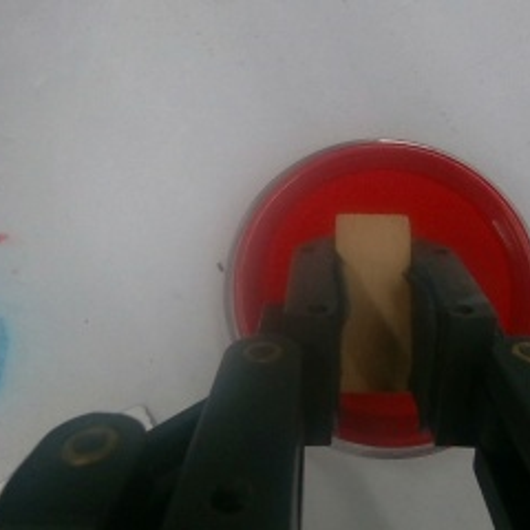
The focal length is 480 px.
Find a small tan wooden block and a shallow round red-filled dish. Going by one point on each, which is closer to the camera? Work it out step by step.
Small tan wooden block: pixel (372, 237), depth ≈ 8.7 cm
Shallow round red-filled dish: pixel (374, 175), depth ≈ 12.7 cm
Compare the depths: 8.7 < 12.7
Answer: small tan wooden block
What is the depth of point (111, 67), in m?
0.146
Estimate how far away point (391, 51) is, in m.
0.151
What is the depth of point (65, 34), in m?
0.148
